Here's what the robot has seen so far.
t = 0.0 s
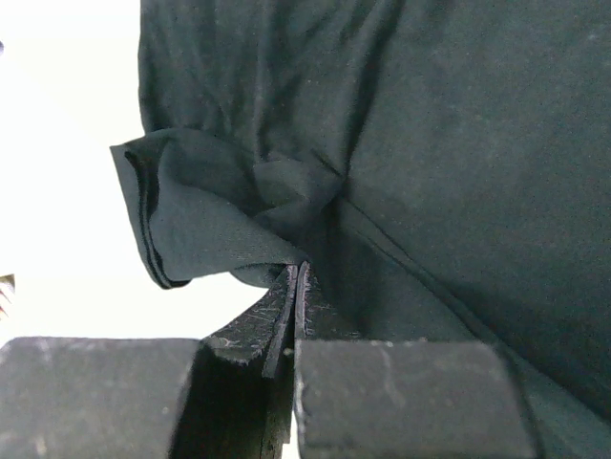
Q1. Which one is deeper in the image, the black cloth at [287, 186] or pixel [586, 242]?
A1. black cloth at [287, 186]

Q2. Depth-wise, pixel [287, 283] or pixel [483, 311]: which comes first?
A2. pixel [287, 283]

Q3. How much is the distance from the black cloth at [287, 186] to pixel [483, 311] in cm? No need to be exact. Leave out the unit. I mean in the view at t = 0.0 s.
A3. 11

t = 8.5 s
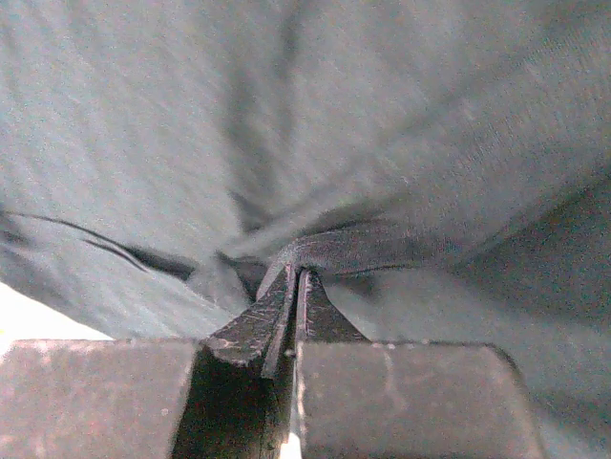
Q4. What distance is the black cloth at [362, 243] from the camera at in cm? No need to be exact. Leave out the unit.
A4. 16

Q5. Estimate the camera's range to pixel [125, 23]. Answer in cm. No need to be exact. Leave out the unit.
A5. 18

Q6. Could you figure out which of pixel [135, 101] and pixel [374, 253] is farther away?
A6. pixel [135, 101]

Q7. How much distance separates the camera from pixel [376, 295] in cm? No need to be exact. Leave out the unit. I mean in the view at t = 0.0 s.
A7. 19

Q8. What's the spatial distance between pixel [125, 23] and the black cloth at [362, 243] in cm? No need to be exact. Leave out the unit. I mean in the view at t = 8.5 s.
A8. 16

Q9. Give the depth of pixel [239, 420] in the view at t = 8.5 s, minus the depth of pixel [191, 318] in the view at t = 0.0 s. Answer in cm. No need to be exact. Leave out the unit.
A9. -24

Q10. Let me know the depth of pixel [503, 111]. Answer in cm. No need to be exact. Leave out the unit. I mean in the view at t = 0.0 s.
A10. 15

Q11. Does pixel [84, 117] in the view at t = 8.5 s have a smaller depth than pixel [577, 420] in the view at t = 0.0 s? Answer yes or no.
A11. No

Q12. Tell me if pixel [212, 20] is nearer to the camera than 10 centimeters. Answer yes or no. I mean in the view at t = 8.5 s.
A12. No

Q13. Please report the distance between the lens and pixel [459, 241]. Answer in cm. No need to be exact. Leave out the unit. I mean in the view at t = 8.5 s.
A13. 14

